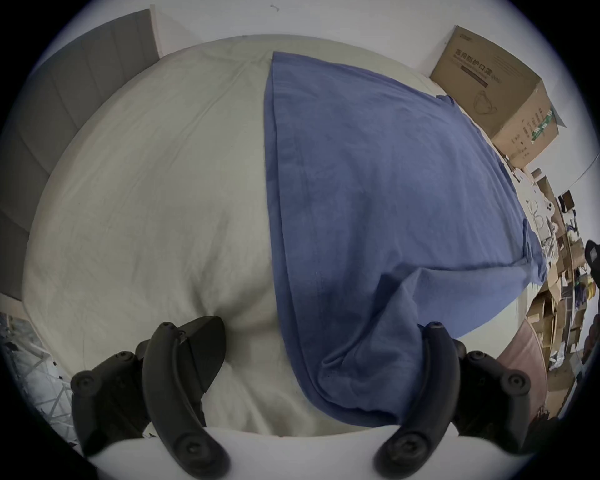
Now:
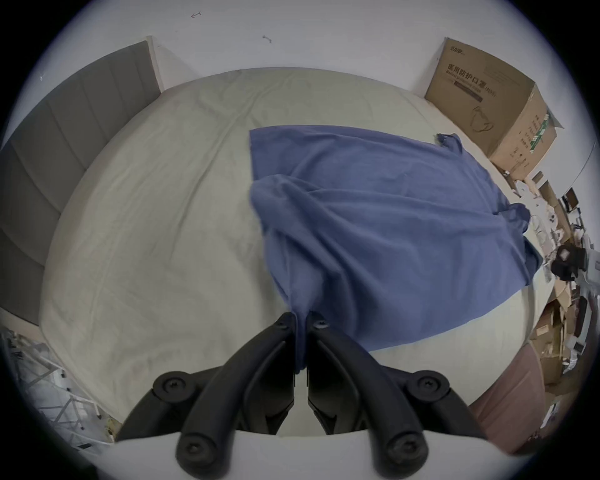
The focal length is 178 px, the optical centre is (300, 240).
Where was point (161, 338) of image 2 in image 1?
[146, 262]
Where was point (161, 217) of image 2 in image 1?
[166, 133]
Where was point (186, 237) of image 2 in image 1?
[196, 143]
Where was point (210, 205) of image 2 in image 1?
[226, 116]
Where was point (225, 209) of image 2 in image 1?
[245, 119]
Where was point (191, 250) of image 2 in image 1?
[201, 153]
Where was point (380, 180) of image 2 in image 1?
[401, 121]
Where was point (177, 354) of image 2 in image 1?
[165, 283]
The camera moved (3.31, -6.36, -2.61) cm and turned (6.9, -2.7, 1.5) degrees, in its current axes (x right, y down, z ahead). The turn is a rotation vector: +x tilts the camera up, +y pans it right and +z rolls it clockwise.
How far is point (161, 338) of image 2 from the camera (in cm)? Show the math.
Match in image 1: (146, 262)
Lens distortion: too large to triangulate
Depth: about 11.6 cm
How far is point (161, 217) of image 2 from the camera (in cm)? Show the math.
Match in image 1: (166, 133)
Lens distortion: too large to triangulate
Depth: about 17.3 cm
